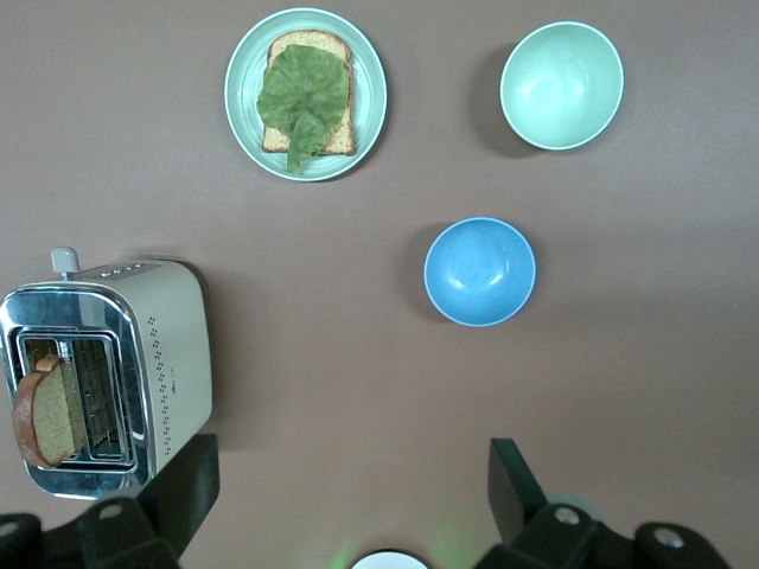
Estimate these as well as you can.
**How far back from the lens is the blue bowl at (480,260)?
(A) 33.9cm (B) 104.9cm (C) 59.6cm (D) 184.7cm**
(C)

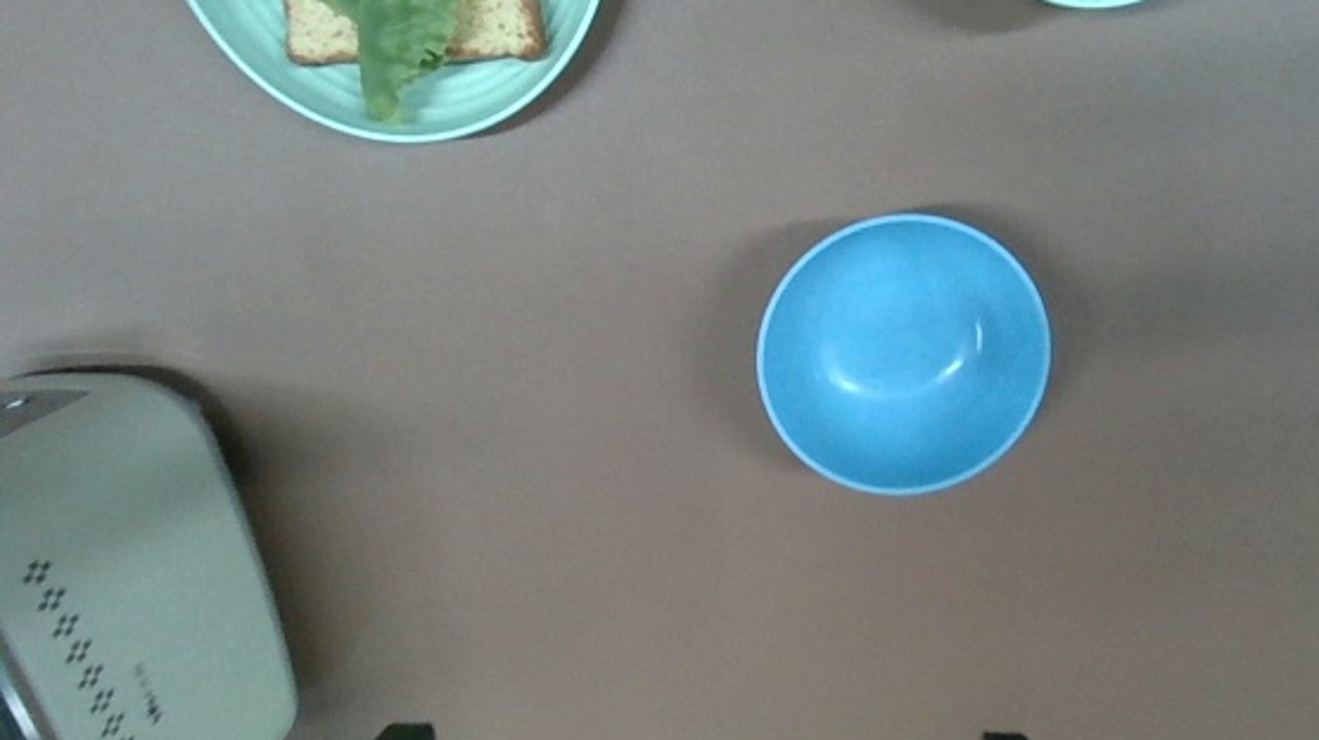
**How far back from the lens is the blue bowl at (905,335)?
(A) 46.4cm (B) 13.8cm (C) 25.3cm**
(A)

